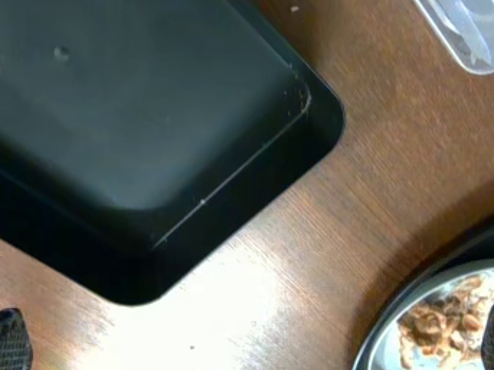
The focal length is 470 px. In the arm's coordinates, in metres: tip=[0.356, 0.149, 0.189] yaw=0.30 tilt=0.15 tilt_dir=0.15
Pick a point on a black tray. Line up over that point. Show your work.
Black tray: at (46, 66)
Going straight down, the gripper lands at: (208, 66)
Gap right in the picture ≈ -0.090 m
Gap up in the picture ≈ 0.003 m
Picture right, in the arm's axes = (cos(yaw), sin(yaw)) = (cos(0.30), sin(0.30)) = (0.955, 0.296)
Picture up, in the arm's axes = (-sin(yaw), cos(yaw)) = (-0.296, 0.955)
Move = gap right * picture right + gap up * picture up = -0.090 * (0.955, 0.296) + 0.003 * (-0.296, 0.955) = (-0.087, -0.024) m
Goal = tip + move = (0.356, 0.149) + (-0.087, -0.024) = (0.269, 0.125) m
Length of the move = sqrt((-0.087)^2 + (-0.024)^2) = 0.090 m
Lined up already (within 0.02 m)? 0.090 >= 0.02, so no
